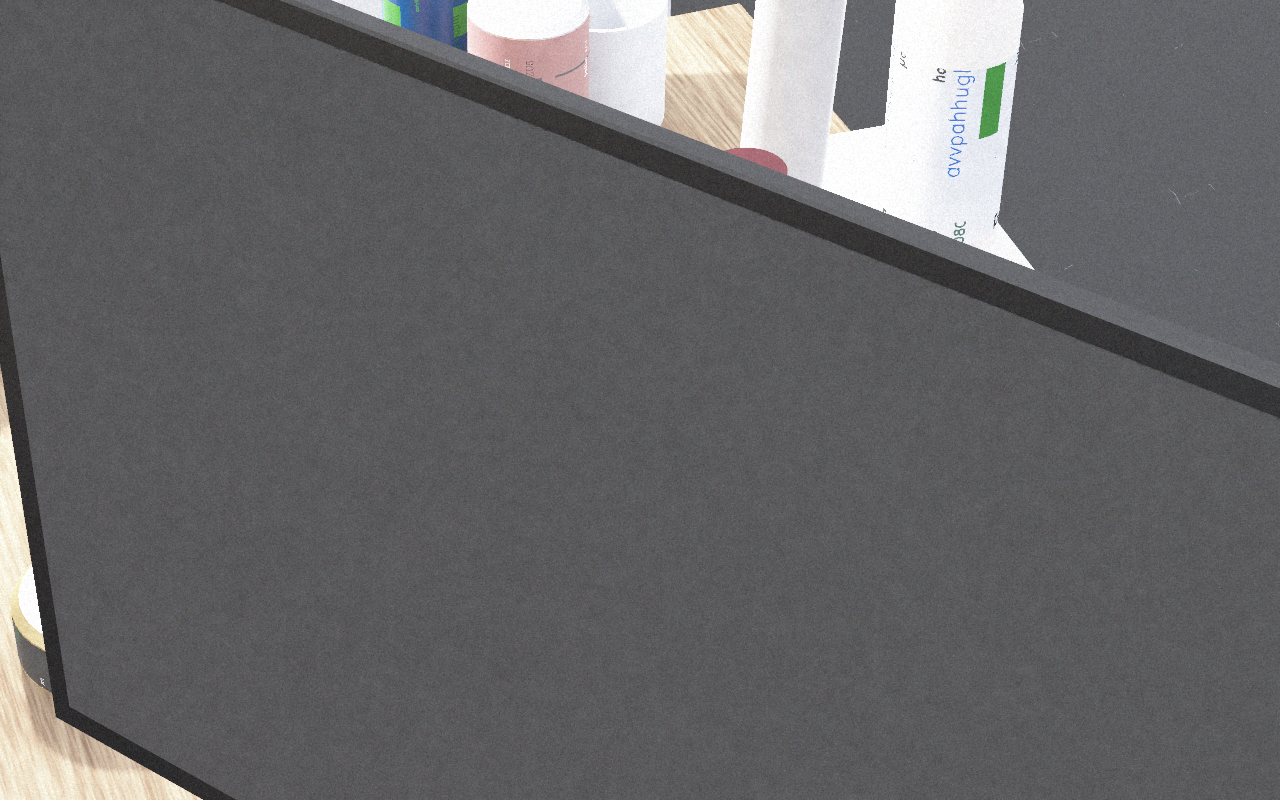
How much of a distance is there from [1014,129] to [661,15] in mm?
1708

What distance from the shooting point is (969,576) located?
69.9 centimetres

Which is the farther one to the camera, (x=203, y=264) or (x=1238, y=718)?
(x=203, y=264)

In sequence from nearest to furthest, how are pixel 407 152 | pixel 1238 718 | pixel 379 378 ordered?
pixel 1238 718 → pixel 407 152 → pixel 379 378

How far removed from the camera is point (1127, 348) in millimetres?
632

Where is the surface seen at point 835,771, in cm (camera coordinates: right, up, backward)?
(5.5, -10.5, -77.0)

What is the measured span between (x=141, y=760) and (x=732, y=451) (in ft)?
1.177

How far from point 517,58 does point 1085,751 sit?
0.807m

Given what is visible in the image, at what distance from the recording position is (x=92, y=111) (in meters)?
0.812

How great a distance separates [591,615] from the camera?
798mm

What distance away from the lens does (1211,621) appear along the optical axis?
659 millimetres

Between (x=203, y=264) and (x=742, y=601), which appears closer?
(x=742, y=601)

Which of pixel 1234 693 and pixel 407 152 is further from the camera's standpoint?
pixel 407 152

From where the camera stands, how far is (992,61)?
1.409 metres

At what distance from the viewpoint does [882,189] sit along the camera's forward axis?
1485mm

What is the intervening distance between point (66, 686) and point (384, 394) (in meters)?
0.262

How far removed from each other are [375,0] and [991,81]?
50.1cm

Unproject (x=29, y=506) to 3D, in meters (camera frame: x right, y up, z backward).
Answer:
(-0.213, -0.037, -0.949)

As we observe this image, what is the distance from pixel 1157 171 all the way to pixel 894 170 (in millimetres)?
1736

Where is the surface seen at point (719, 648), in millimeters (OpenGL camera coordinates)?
(23, -70, -772)

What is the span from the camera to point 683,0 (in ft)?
11.218

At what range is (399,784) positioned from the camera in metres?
0.903

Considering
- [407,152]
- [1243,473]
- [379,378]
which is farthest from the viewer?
[379,378]
